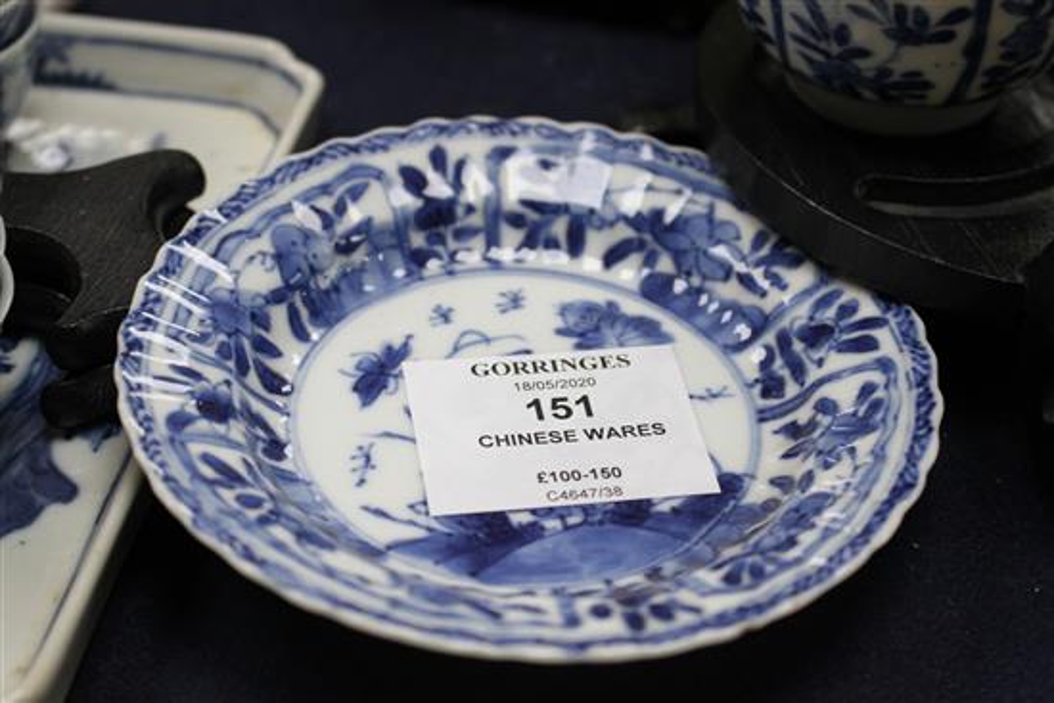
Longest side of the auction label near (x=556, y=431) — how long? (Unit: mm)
53
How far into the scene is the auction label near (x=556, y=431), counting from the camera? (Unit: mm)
403
